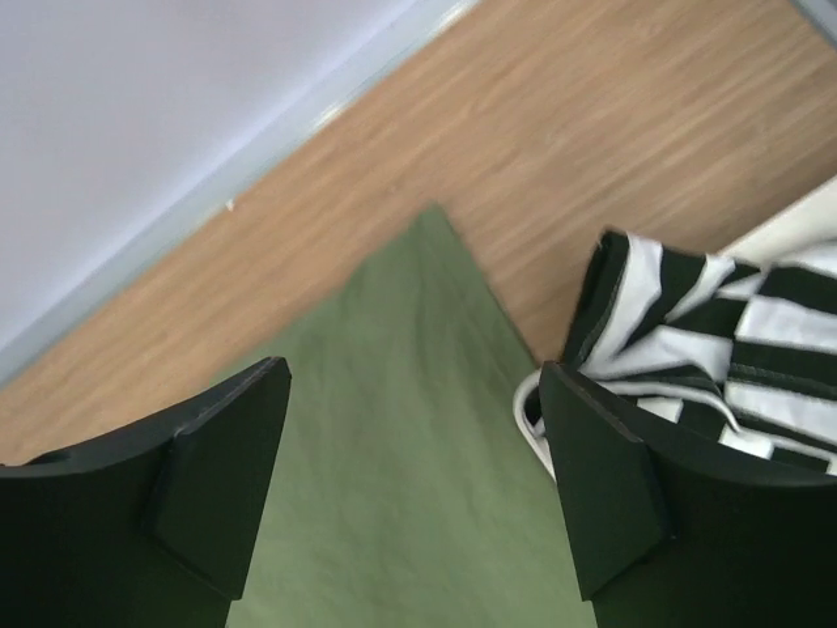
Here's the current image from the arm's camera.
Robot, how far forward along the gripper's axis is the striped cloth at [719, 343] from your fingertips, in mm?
48
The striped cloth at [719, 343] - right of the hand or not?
yep
